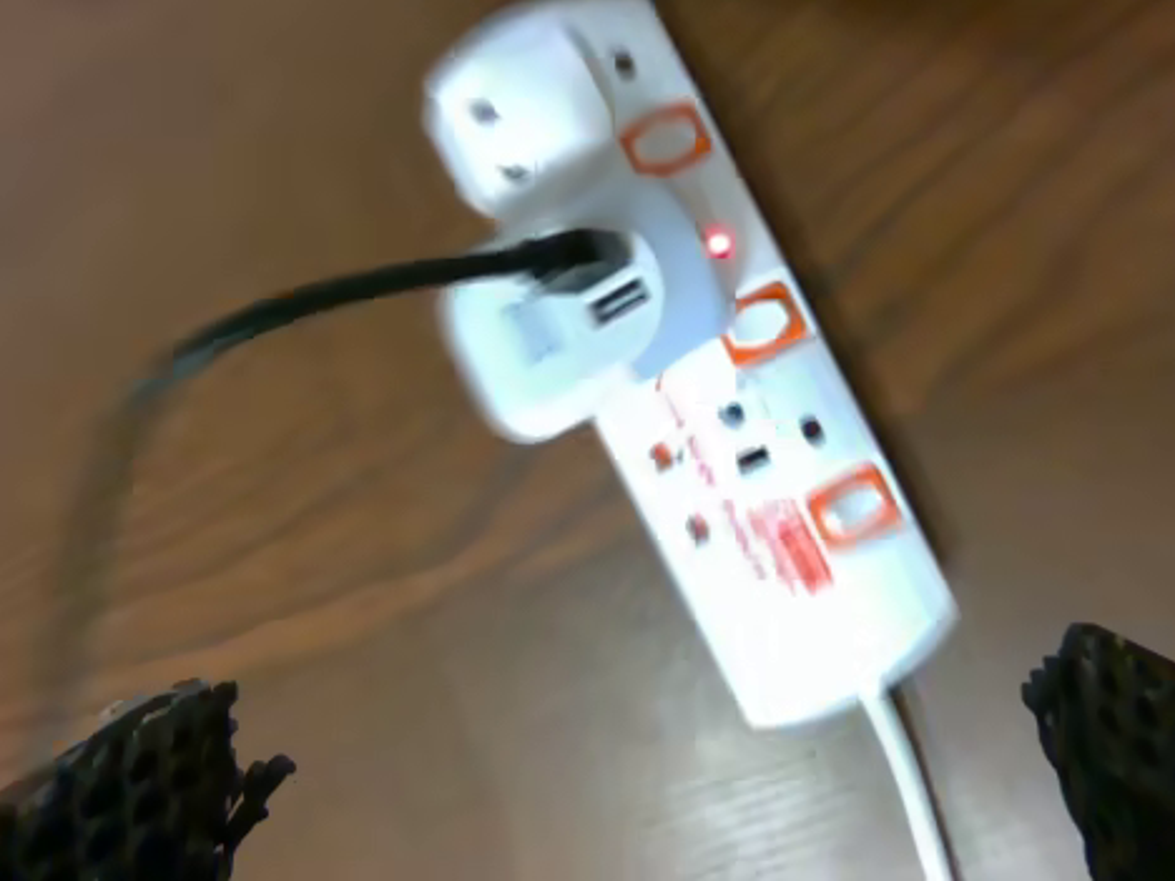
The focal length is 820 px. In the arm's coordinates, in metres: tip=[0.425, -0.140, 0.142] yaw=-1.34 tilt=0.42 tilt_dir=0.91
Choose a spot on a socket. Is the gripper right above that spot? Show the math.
Socket: pixel (779, 490)
Spot straight below the gripper: (743, 507)
Error right in the picture: about 0.009 m
Error up in the picture: about 0.005 m
Picture right, in the arm's axes = (cos(yaw), sin(yaw)) = (cos(-1.34), sin(-1.34)) = (0.229, -0.973)
Picture up, in the arm's axes = (-sin(yaw), cos(yaw)) = (0.973, 0.229)
Move = error right * picture right + error up * picture up = 0.009 * (0.229, -0.973) + 0.005 * (0.973, 0.229) = (0.007, -0.008) m
New position = tip + move = (0.425, -0.140) + (0.007, -0.008) = (0.432, -0.148) m
Distance to move = sqrt(0.007^2 + (-0.008)^2) = 0.011 m
Lined up (within 0.02 m)? 0.011 < 0.02, so yes
